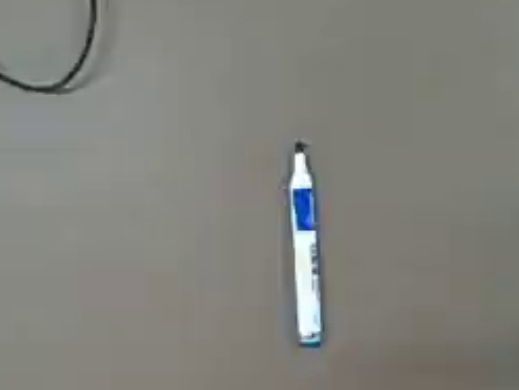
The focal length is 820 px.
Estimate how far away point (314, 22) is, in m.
0.53
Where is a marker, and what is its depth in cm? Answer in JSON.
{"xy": [302, 185], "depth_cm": 54.5}
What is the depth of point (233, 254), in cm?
55.9
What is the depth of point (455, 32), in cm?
52.6
